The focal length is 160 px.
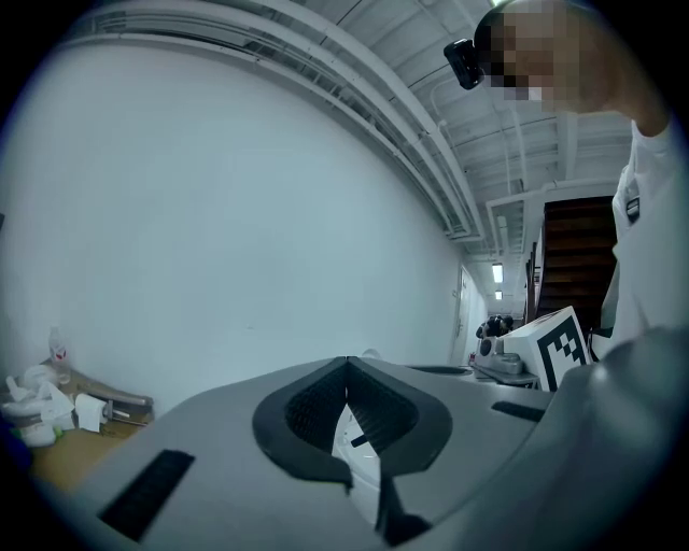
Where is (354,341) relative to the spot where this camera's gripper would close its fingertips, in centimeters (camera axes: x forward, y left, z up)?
(83.3, -5.4, -34.4)

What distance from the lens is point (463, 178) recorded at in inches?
45.58

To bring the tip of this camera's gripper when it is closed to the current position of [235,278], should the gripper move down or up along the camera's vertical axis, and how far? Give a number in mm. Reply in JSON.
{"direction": "up", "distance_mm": 45}

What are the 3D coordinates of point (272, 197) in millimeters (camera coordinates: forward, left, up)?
(687, 336, 372)

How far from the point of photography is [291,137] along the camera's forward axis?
2.422 ft

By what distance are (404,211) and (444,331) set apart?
159.7cm

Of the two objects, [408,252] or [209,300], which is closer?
[209,300]

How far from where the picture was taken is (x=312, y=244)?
80.9cm

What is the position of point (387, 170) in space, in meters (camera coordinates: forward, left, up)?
(1.259, -0.374, 0.930)

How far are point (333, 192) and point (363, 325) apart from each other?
837 mm

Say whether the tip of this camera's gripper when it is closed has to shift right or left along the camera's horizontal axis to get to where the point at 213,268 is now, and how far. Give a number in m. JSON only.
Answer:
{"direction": "left", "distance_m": 0.518}

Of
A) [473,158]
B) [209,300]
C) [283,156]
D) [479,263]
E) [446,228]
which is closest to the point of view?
[209,300]

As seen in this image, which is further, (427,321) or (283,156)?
(427,321)

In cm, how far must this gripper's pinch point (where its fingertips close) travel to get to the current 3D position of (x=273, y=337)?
67.8

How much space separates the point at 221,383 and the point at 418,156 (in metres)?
2.070

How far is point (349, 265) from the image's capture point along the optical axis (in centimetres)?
94.8

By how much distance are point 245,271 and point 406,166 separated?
1589 millimetres

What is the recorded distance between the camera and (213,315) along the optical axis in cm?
52.5

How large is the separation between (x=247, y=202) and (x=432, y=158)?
1.424 m

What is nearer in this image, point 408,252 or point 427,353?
point 408,252

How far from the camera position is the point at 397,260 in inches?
49.23

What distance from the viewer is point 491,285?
10.911 feet

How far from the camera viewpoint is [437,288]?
1.741 meters

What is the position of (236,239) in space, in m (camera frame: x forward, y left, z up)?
(0.593, 0.446, 0.152)

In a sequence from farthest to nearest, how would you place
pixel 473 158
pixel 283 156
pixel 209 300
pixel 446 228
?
pixel 446 228
pixel 473 158
pixel 283 156
pixel 209 300

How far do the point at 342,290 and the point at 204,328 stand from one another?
0.685 m

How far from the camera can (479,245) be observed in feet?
7.745
